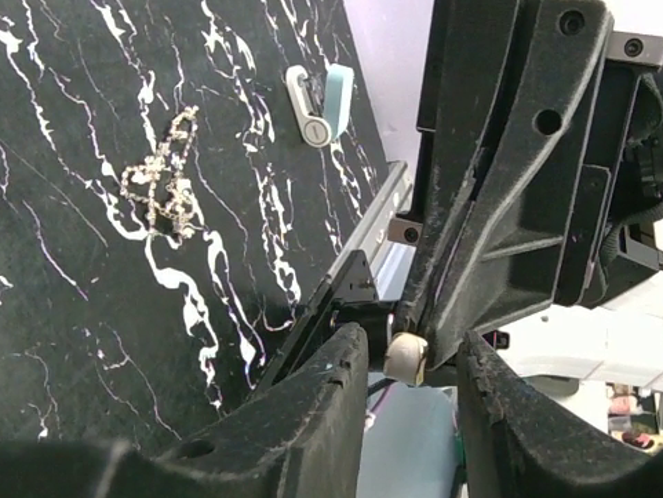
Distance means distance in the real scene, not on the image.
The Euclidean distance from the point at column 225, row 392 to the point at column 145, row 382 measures 70 mm.
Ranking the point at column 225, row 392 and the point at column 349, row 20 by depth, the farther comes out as the point at column 349, row 20.
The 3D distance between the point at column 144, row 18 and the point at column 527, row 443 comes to 351 mm.
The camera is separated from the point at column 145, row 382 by 333 mm.
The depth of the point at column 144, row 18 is 359 mm.
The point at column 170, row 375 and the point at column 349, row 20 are 446 mm apart.
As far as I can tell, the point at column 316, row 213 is 529 mm from the camera.
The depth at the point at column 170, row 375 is 349 mm.
